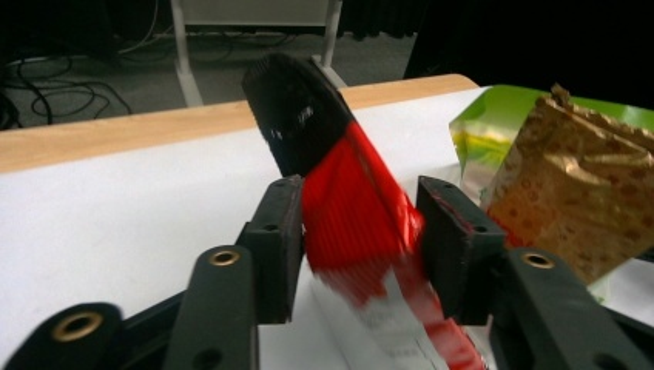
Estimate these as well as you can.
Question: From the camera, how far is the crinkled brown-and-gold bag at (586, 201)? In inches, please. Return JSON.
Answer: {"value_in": 7.1}

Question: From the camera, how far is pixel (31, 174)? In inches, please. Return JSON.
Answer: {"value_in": 12.3}

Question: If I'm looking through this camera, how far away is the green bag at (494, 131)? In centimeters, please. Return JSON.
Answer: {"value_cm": 25.8}

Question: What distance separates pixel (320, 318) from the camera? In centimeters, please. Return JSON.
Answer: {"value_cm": 26.9}

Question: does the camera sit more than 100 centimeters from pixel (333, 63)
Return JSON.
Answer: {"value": true}

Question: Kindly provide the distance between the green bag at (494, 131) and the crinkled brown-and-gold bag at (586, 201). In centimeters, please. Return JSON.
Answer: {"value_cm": 9.3}

